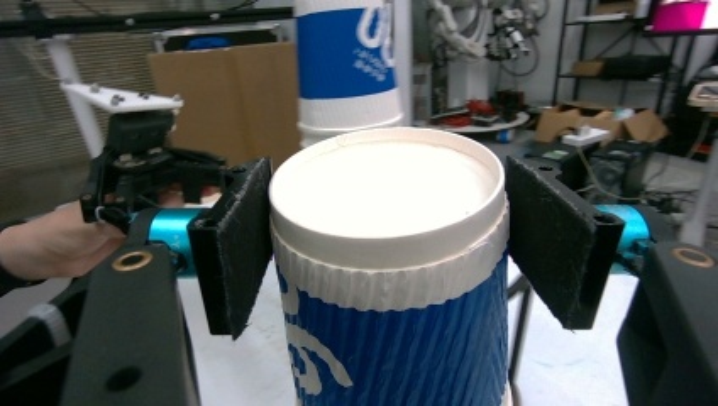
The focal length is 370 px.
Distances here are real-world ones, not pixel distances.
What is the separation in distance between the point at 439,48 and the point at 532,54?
0.912 m

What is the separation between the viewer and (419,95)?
3.127 meters

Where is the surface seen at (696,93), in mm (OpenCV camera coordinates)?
(1045, -337, 1132)

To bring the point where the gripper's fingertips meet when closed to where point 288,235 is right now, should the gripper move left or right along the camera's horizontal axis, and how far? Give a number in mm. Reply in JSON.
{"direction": "left", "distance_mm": 24}

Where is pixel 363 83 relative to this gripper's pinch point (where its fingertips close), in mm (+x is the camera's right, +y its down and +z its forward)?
(-6, -84, 129)

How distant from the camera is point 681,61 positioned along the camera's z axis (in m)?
2.450

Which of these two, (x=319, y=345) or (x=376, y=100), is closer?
(x=319, y=345)

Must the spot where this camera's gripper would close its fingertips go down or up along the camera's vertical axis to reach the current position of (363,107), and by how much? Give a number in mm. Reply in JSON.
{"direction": "up", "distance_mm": 70}

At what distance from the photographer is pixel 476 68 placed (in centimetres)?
306.0

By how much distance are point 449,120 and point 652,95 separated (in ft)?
4.842

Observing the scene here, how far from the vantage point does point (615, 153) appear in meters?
1.588

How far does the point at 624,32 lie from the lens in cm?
277.2

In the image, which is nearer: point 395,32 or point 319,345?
point 319,345

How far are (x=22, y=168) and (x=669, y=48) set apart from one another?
4.229m

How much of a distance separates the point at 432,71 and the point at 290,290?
3.434 metres

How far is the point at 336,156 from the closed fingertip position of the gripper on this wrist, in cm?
2.6

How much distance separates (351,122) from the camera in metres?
0.248

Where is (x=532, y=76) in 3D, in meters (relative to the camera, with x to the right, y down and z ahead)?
(1.583, -1.147, 3.341)

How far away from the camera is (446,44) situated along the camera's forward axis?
2.911m

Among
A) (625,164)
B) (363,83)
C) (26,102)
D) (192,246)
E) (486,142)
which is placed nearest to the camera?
(192,246)

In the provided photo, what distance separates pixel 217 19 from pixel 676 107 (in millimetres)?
2786

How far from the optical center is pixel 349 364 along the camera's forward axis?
82 millimetres

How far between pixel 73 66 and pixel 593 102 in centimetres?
360.6

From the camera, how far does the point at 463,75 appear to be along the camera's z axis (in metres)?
3.088

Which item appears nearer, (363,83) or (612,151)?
(363,83)

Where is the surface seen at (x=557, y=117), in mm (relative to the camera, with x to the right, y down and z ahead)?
(1335, -571, 2458)

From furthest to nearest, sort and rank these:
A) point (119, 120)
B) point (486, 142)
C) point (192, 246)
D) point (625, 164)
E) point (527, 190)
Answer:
point (486, 142) > point (625, 164) > point (119, 120) > point (527, 190) > point (192, 246)
